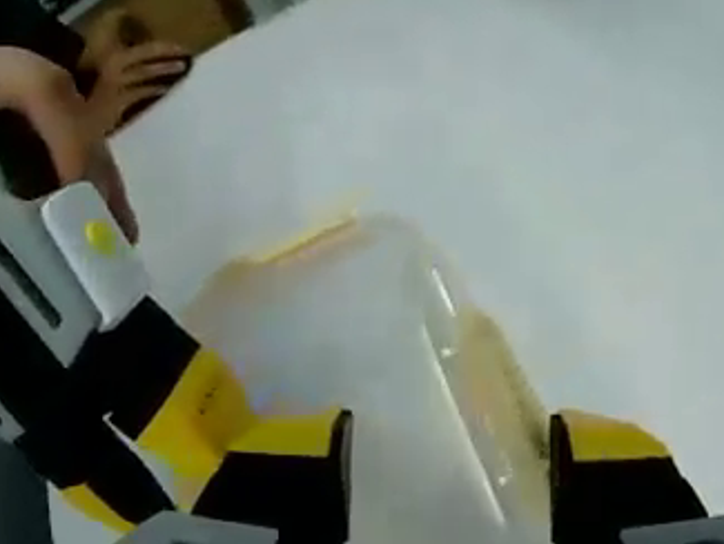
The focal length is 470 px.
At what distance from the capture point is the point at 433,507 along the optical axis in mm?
182

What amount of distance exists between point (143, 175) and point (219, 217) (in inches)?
5.39

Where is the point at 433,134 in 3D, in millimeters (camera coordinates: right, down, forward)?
(44, -87, 289)

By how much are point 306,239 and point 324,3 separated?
0.326m

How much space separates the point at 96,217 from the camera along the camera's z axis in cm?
9.1

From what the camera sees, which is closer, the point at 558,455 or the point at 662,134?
the point at 558,455

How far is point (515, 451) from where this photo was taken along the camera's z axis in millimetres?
181

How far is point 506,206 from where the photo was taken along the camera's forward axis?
0.792ft

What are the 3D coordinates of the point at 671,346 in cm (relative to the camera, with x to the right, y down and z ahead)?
(13.2, 3.7, 17.2)

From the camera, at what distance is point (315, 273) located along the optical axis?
26.8 cm

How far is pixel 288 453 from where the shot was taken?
91 millimetres

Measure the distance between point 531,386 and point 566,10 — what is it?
11.85 inches

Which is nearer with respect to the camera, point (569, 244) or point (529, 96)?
point (569, 244)

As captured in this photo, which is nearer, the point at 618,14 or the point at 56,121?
the point at 56,121

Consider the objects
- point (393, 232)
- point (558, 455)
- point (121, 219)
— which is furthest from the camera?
point (393, 232)

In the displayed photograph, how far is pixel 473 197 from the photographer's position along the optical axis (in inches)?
9.96

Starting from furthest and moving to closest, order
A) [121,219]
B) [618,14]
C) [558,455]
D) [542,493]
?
[618,14], [542,493], [121,219], [558,455]

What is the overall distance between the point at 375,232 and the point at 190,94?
1.022 feet

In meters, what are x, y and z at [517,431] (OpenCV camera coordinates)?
(0.063, 0.069, 0.185)

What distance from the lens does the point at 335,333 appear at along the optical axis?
0.799 feet

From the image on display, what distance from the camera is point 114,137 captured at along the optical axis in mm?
477

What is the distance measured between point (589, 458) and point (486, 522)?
0.111 meters

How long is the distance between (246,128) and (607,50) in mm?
289
